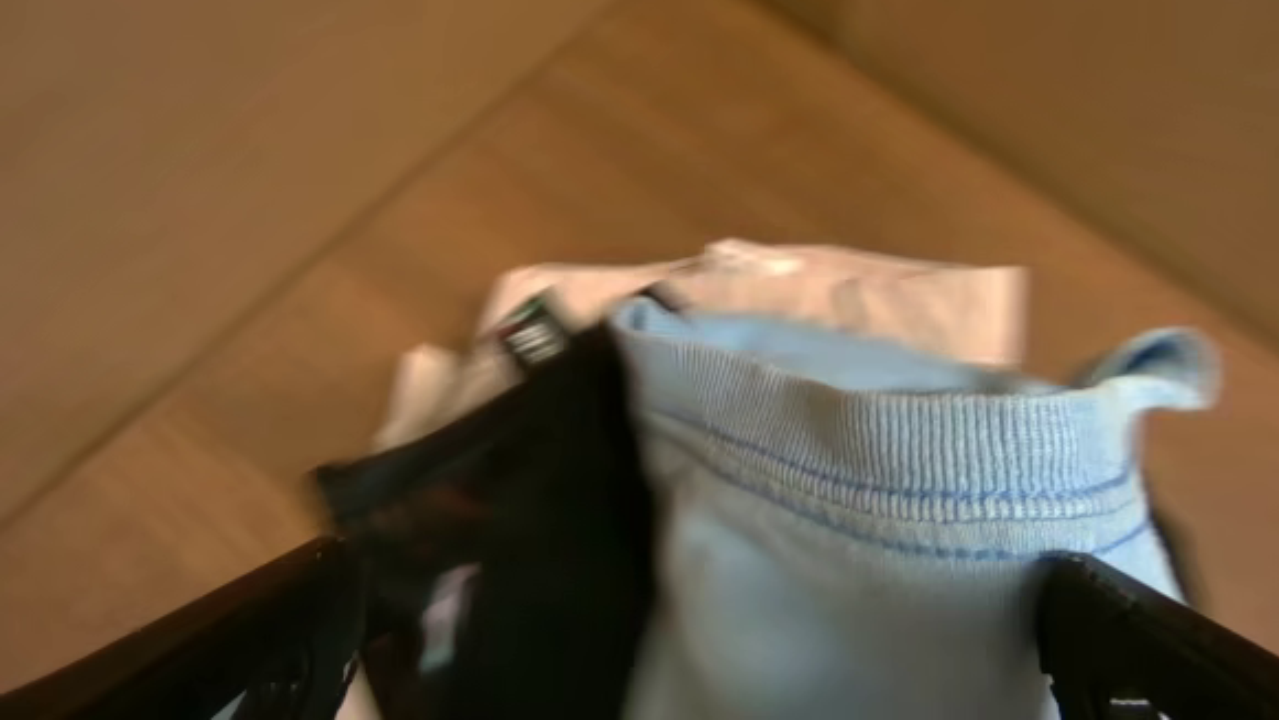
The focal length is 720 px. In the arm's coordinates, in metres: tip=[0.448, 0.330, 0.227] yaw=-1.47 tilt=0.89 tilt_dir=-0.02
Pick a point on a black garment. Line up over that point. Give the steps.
Black garment: at (511, 496)
Where the gripper would land: (617, 626)
Offset right in the picture ≈ -0.039 m
Offset up in the picture ≈ 0.032 m
Picture right, in the arm's axes = (cos(yaw), sin(yaw)) = (cos(-1.47), sin(-1.47)) = (0.101, -0.995)
Picture up, in the arm's axes = (-sin(yaw), cos(yaw)) = (0.995, 0.101)
Move = offset right * picture right + offset up * picture up = -0.039 * (0.101, -0.995) + 0.032 * (0.995, 0.101) = (0.028, 0.042) m
Goal = tip + move = (0.448, 0.330) + (0.028, 0.042) = (0.476, 0.372) m
Distance to move = sqrt(0.028^2 + 0.042^2) = 0.050 m
Already lined up (within 0.02 m)? 0.050 >= 0.02, so no
